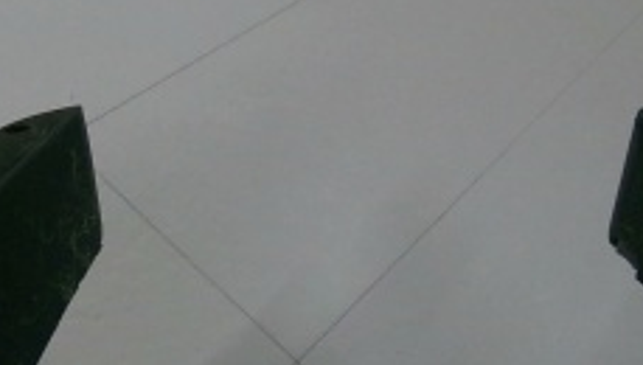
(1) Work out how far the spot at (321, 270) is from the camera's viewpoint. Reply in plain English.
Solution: The spot at (321, 270) sits about 0.144 m away.
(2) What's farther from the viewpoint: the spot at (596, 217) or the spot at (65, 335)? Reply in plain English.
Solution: It's the spot at (596, 217).
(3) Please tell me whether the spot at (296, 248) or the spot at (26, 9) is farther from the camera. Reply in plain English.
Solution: The spot at (26, 9) is more distant.
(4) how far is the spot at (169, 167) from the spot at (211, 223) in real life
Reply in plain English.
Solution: ~0.021 m
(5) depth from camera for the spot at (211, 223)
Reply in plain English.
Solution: Around 0.148 m.
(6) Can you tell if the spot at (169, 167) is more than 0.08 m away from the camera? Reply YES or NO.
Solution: YES
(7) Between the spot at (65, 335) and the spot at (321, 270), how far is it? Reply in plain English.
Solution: About 0.058 m.
